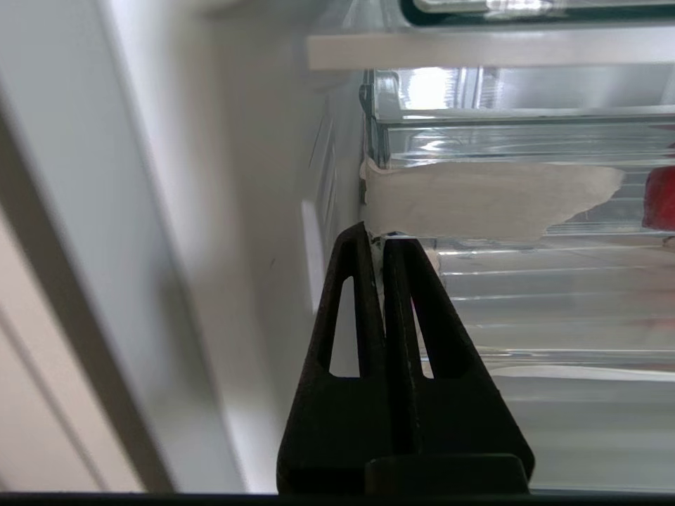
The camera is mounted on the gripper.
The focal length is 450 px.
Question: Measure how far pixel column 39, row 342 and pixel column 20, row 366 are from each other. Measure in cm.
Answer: 1.6 cm.

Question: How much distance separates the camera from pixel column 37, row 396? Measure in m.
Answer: 0.182 m.

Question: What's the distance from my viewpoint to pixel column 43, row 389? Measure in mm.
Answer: 181 mm.

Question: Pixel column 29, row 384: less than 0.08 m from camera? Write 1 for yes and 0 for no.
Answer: 0

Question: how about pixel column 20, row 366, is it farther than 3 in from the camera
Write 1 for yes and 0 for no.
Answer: 1

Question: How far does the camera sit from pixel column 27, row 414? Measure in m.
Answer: 0.188 m.

